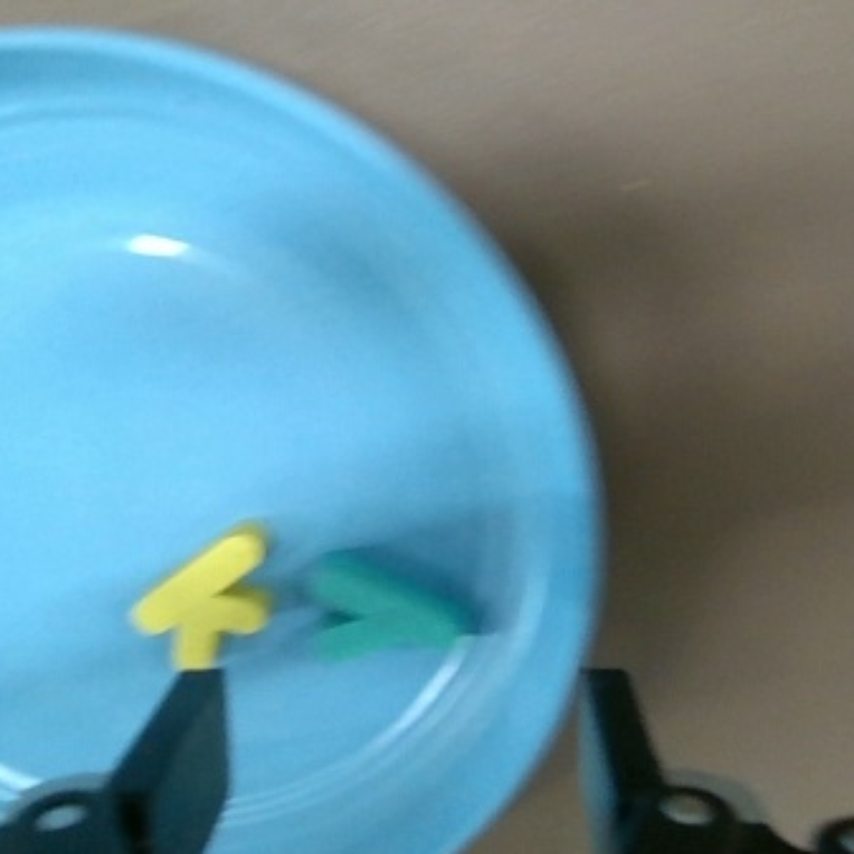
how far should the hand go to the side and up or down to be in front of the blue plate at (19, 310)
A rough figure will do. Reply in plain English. 81 mm to the left and 66 mm up in the tool frame.
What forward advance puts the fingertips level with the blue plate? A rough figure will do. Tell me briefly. About 43 mm.
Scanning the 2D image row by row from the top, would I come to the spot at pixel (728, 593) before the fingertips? Yes.
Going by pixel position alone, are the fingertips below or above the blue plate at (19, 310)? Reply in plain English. The fingertips appear below the blue plate at (19, 310) in the photo.
